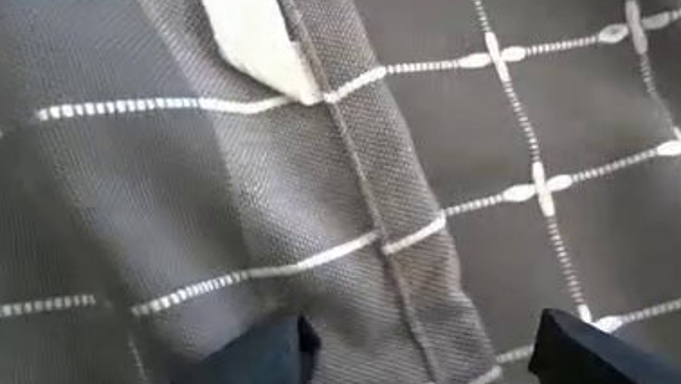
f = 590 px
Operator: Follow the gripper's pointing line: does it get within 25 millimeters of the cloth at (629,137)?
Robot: No.
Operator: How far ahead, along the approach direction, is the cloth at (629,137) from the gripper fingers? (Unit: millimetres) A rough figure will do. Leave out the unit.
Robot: 48
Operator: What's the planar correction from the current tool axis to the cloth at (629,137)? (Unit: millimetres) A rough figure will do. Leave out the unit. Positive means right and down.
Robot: 50, -30
